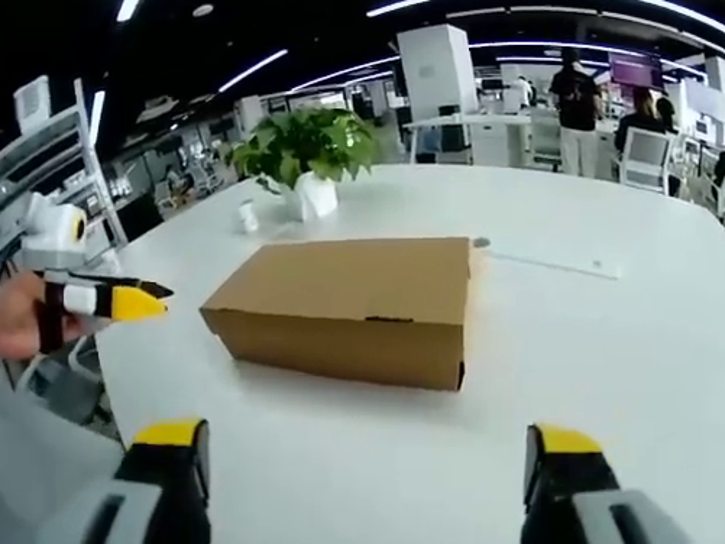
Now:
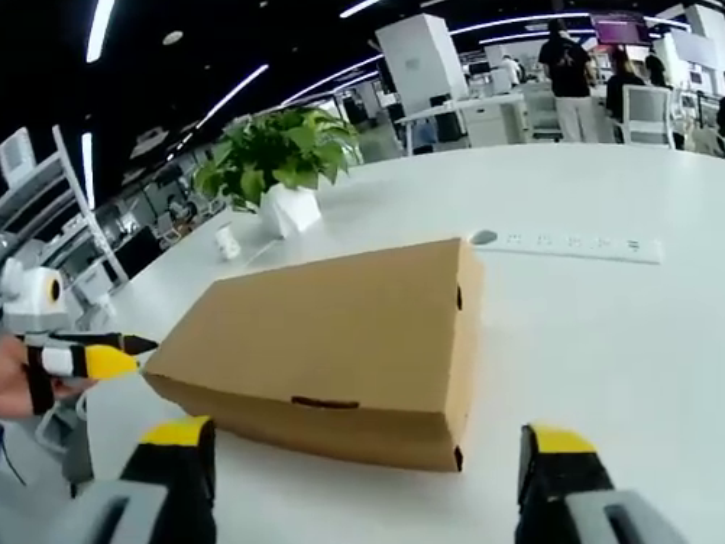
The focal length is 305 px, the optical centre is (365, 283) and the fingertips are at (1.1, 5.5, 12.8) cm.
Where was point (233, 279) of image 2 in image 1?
[281, 245]
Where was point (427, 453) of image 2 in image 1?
[434, 367]
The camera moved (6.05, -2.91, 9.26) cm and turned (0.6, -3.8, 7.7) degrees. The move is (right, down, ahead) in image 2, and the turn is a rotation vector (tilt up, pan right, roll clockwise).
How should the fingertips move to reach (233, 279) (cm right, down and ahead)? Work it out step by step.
Same point in image 1: (281, 245)
Lens distortion: too large to triangulate
Depth ~ 33.1 cm
Right of the camera ~ -15.4 cm
Down from the camera ~ -0.4 cm
Offset = (right, down, depth) - fingertips = (-15.4, -0.4, 33.1) - (1.1, 5.5, 12.8) = (-16.5, -5.9, 20.3) cm
Is that point where the fingertips would close? no
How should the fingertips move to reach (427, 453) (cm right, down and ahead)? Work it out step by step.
Same point in image 1: (434, 367)
Lens distortion: too large to triangulate
Depth ~ 15.4 cm
Right of the camera ~ 3.5 cm
Down from the camera ~ 9.8 cm
Offset = (right, down, depth) - fingertips = (3.5, 9.8, 15.4) - (1.1, 5.5, 12.8) = (2.4, 4.3, 2.6) cm
Is that point where the fingertips would close? no
